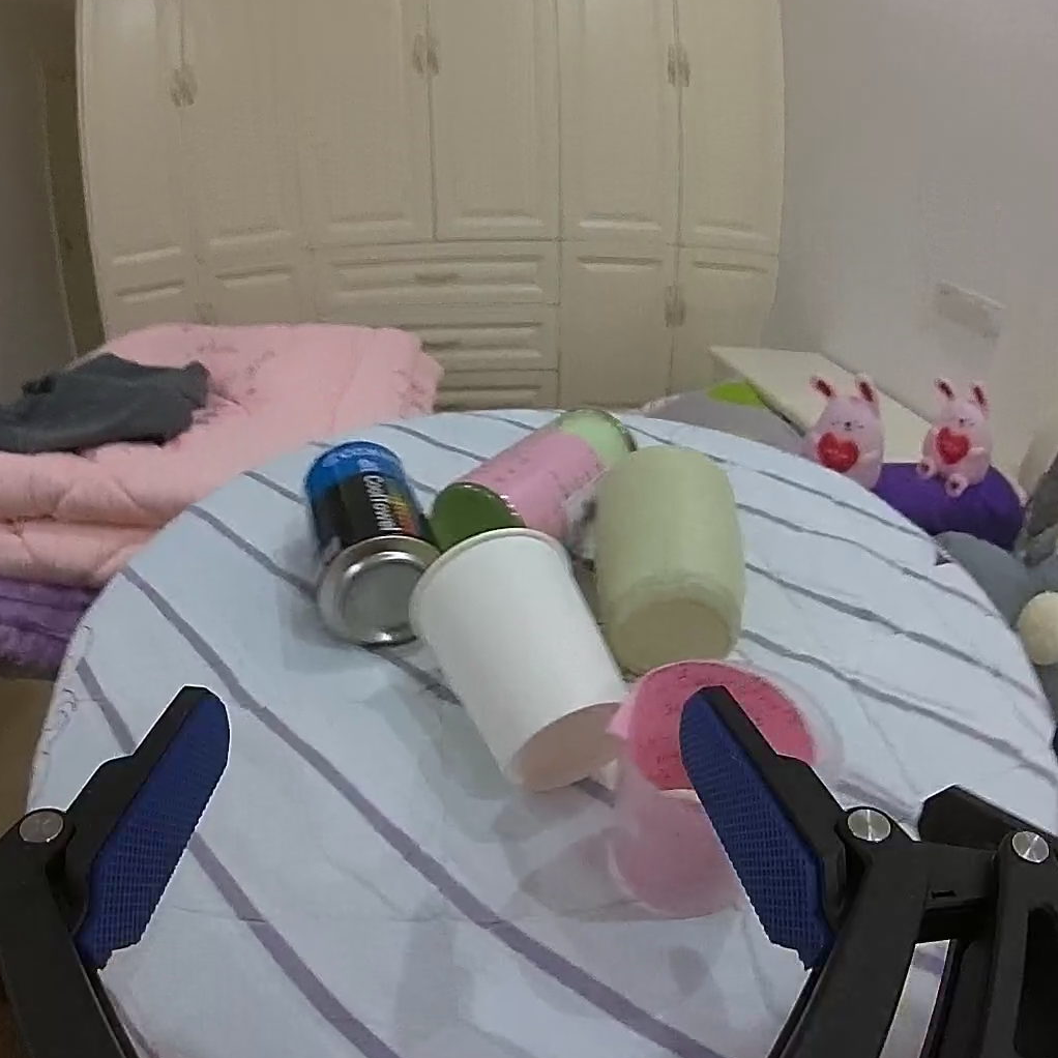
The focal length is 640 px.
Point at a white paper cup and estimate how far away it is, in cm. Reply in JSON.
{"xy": [512, 635], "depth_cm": 22.4}
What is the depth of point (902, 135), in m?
1.074
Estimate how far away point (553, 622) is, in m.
0.227
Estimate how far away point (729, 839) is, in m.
0.086
